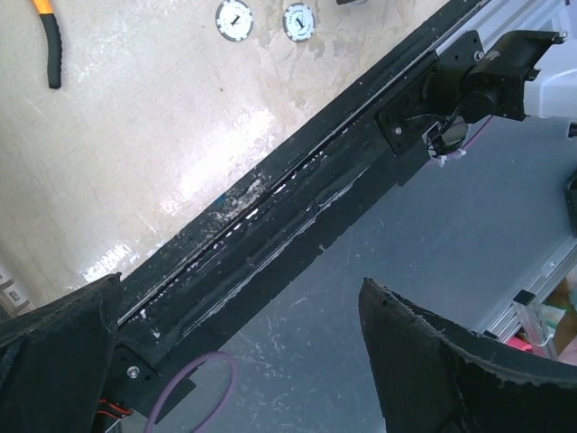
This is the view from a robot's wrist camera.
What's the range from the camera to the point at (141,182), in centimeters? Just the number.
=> 39.3
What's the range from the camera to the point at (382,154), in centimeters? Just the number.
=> 52.9
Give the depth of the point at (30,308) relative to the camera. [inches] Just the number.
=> 10.6
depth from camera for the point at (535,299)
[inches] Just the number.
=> 30.2
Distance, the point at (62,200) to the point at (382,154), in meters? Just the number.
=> 0.389
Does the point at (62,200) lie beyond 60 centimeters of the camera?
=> No.
